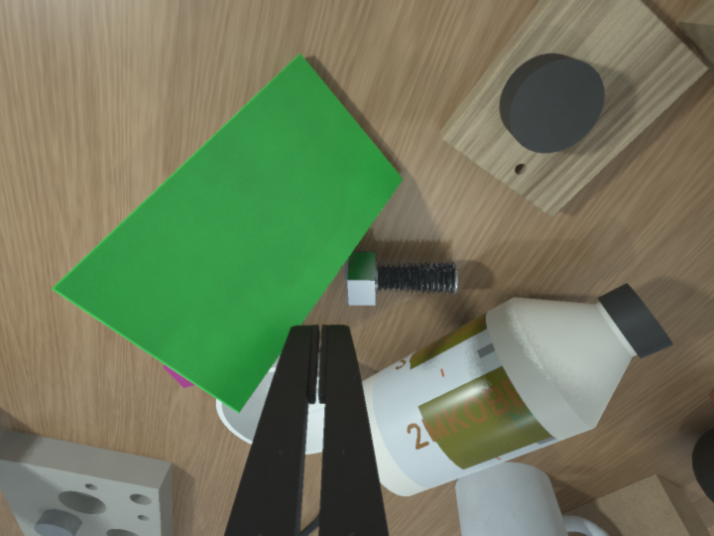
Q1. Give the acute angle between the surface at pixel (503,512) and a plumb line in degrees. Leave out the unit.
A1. 0

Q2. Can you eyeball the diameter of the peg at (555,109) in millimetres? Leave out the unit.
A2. 30

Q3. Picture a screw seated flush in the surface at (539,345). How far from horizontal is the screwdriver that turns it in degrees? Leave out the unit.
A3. 23

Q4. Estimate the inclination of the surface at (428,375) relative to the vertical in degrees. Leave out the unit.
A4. 12

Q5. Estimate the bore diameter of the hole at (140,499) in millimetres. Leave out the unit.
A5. 18

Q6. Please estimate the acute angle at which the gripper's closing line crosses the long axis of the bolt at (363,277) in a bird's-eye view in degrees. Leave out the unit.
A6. 2

